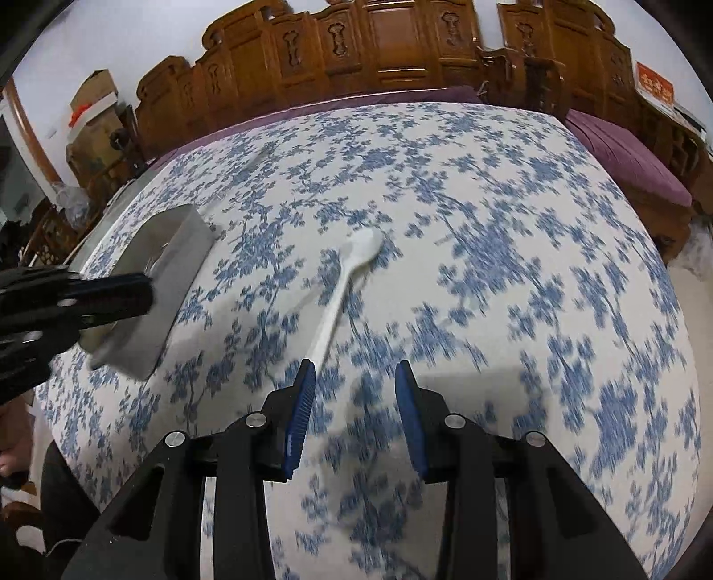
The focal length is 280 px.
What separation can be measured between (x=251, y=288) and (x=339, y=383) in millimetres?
128

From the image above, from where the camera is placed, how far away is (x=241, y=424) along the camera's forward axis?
0.074m

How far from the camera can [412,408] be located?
8.9 centimetres

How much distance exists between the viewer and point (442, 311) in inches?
7.58

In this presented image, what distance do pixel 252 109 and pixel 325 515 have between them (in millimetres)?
1536

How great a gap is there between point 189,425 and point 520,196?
389 mm

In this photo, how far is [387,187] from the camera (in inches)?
11.41

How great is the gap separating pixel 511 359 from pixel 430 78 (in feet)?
3.855

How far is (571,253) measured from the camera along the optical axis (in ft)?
0.634

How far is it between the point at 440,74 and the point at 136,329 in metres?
1.253

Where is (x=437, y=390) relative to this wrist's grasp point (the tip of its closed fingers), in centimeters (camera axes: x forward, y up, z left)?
(3.3, -2.0, -5.1)

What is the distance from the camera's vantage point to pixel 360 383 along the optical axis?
176mm

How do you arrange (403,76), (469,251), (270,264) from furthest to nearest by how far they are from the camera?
(403,76) → (270,264) → (469,251)

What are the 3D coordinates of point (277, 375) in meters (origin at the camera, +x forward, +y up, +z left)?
(0.190, -0.055, 0.057)

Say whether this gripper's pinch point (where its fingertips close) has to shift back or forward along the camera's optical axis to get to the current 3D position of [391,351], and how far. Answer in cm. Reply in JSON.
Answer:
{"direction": "forward", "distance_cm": 5.5}

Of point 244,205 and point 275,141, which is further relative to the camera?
point 275,141

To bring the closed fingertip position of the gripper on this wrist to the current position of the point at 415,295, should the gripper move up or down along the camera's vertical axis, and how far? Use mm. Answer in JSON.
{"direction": "up", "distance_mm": 41}

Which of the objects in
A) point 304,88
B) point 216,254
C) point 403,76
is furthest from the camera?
point 304,88

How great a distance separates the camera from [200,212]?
14.35 inches

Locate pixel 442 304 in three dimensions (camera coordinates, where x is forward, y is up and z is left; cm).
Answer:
(19.5, -0.3, -6.5)

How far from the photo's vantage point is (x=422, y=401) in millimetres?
90

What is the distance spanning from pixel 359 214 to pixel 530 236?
172mm

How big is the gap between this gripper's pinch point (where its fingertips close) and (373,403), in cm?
4.8

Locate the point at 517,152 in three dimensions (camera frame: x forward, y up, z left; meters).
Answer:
(0.296, 0.209, -0.230)

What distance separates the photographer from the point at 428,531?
11.3 cm

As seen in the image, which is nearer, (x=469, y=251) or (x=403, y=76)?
(x=469, y=251)

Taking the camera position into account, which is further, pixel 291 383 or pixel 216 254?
pixel 216 254
